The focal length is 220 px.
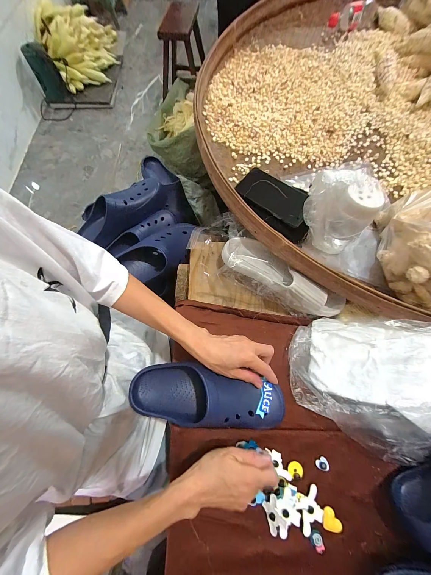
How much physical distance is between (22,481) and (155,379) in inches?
7.98

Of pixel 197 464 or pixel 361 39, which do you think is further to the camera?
pixel 361 39

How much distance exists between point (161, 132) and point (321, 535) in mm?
1521

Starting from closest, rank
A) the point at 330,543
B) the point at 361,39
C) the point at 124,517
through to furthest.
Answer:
the point at 124,517 → the point at 330,543 → the point at 361,39

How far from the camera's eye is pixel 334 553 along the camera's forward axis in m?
0.345

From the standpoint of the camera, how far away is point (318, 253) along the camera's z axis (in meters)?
0.477

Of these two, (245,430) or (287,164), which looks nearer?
(245,430)

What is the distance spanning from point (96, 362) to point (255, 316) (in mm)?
299

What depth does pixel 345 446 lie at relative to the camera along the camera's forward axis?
1.303ft

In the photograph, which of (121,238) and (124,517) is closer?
(124,517)

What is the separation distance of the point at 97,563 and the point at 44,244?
0.382 m

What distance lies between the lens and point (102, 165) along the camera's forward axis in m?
1.567

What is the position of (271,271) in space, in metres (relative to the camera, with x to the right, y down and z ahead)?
(0.108, -0.030, 0.424)

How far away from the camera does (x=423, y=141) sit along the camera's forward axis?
1.835ft

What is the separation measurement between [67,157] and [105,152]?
270mm

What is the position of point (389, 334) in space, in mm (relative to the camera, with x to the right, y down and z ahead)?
(316, 85, 399)

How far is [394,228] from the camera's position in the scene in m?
0.407

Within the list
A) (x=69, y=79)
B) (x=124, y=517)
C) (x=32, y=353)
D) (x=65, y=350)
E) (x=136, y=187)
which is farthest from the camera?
(x=69, y=79)

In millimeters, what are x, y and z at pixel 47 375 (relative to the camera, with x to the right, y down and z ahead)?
(-171, 90, 224)

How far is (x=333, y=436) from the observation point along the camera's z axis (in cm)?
40.1

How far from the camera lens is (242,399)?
35.8 centimetres

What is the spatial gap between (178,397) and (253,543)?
0.246 meters

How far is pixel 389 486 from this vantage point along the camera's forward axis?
367 mm
